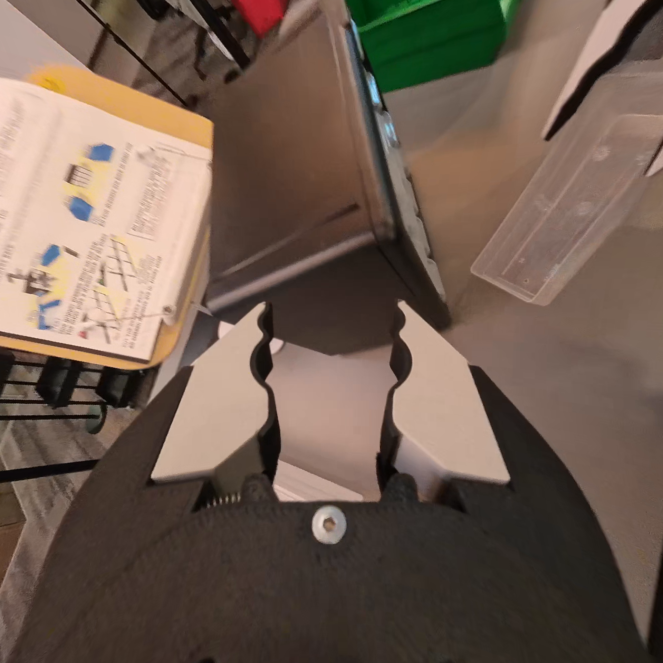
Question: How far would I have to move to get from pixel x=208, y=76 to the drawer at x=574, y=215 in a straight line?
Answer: 136.4 in

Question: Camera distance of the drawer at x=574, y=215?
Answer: 7.8 in

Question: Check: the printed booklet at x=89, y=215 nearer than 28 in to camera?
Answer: yes

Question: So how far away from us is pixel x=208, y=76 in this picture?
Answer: 99.2 in

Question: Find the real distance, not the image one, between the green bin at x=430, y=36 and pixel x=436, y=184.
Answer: 7.3 in

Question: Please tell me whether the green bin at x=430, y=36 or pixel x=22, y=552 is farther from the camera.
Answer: pixel x=22, y=552

